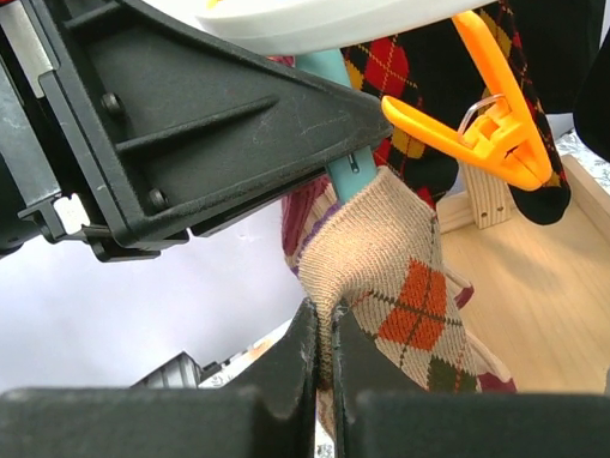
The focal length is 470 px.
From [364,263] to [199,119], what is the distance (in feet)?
0.21

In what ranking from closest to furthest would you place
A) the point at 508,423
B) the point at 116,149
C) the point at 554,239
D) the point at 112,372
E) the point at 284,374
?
the point at 508,423 < the point at 284,374 < the point at 116,149 < the point at 554,239 < the point at 112,372

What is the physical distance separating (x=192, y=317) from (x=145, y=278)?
0.301ft

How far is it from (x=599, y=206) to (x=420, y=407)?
1.916 ft

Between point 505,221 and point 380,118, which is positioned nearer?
point 380,118

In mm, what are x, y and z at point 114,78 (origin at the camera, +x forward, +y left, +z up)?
(137, 54, 42)

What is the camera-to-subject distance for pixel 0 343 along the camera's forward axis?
606 millimetres

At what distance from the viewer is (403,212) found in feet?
0.50

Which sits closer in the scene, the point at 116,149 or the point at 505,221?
the point at 116,149

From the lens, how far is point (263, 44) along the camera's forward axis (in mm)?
141

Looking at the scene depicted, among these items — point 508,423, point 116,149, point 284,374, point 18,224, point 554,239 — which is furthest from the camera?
point 554,239

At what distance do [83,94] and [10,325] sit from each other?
0.59m

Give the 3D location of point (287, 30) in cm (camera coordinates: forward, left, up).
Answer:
(13.2, 0.5, 5.4)

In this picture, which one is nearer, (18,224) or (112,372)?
(18,224)

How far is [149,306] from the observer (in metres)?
0.65

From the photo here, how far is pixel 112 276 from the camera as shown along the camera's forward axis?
60.8 centimetres

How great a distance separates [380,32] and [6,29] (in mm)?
99

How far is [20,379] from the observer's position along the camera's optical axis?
639 mm

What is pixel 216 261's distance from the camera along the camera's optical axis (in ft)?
2.12

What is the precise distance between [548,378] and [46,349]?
0.61m

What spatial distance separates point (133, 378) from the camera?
693mm

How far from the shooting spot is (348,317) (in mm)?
123

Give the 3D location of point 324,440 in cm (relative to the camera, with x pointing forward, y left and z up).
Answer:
(7.5, -0.3, -3.4)
